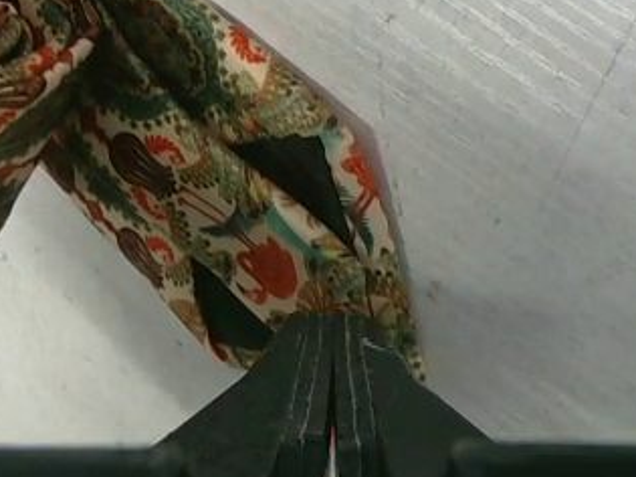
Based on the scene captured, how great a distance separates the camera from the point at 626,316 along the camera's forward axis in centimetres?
13.1

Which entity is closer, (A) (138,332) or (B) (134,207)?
(B) (134,207)

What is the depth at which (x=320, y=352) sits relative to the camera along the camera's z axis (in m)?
0.116

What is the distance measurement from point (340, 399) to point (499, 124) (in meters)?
0.057

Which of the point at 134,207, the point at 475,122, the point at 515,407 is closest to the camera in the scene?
the point at 475,122

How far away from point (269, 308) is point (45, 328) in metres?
0.115

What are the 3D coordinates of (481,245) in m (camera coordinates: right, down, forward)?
(0.029, 0.001, 0.143)

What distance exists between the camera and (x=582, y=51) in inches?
4.60

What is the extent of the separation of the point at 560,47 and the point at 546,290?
4.3 centimetres

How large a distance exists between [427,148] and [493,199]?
0.049 ft

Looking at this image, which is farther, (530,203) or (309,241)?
(309,241)

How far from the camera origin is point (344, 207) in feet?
0.493

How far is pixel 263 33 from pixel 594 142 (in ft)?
0.218

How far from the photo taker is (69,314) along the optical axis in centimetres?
24.3

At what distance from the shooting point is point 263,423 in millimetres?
88

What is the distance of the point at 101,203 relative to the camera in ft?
0.615

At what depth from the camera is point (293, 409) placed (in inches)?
3.65

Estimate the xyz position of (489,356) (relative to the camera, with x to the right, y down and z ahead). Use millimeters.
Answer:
(33, 22, 152)

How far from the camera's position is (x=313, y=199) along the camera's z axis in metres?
0.154

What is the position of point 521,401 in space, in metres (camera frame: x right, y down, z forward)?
(0.039, 0.031, 0.152)

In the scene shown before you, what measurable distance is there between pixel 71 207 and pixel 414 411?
0.151 meters

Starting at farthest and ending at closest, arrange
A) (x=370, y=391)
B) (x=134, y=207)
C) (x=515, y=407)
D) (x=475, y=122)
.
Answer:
(x=134, y=207)
(x=515, y=407)
(x=475, y=122)
(x=370, y=391)

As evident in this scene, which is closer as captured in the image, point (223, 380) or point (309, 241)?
point (309, 241)
